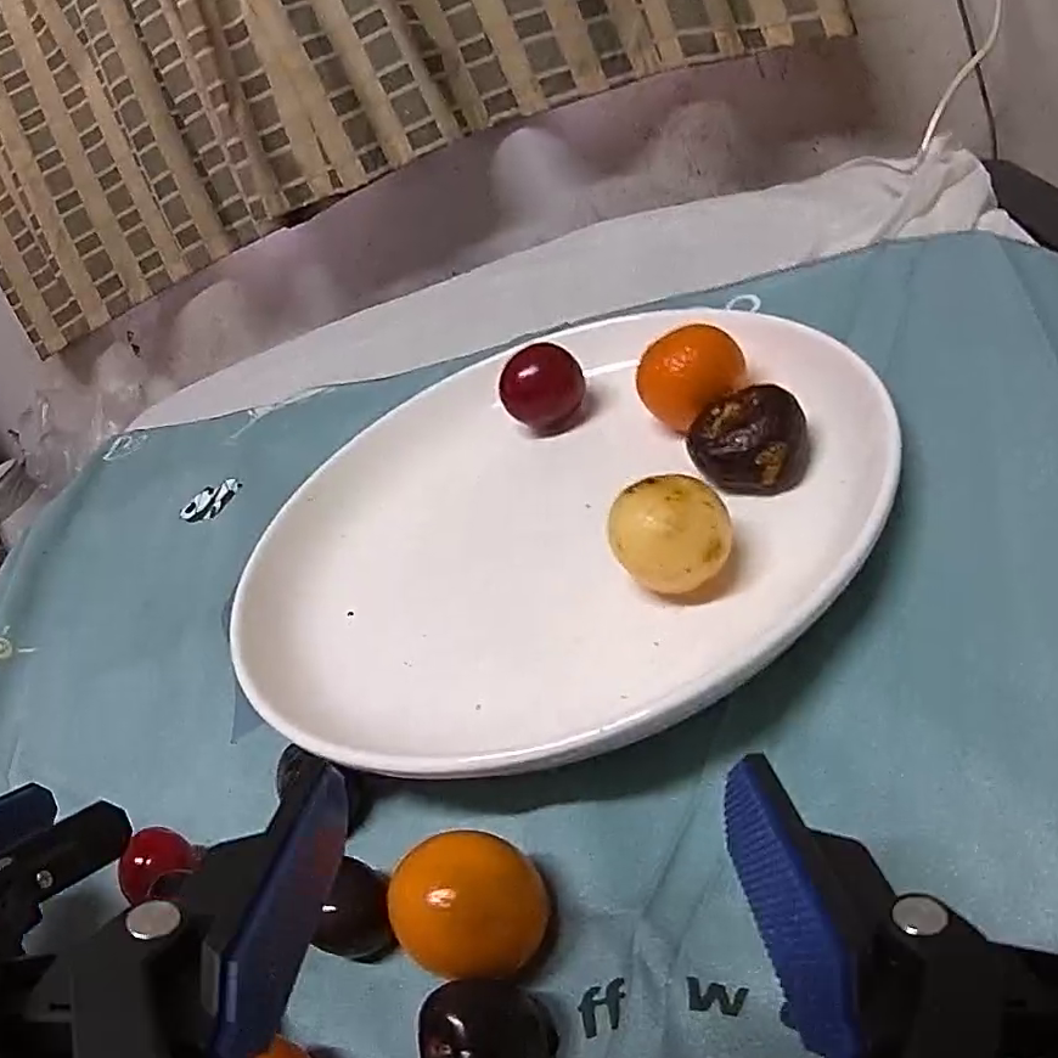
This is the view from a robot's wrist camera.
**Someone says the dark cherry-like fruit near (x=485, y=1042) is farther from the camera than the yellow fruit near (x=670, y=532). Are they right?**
no

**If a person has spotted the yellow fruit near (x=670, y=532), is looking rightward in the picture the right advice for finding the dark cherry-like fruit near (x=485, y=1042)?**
no

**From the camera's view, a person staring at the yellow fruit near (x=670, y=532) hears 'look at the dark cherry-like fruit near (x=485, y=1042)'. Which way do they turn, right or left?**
left

